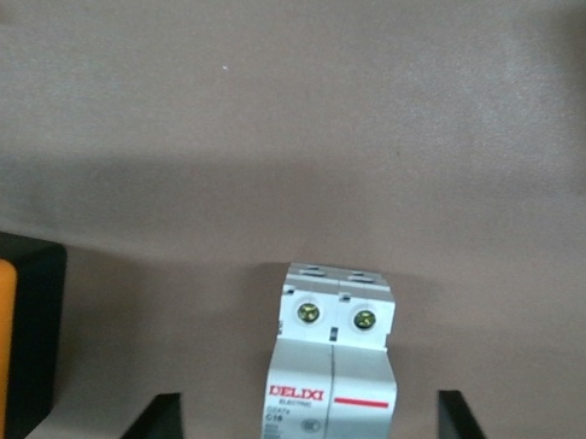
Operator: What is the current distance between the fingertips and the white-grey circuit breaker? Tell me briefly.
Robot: About 4.0 cm straight-line.
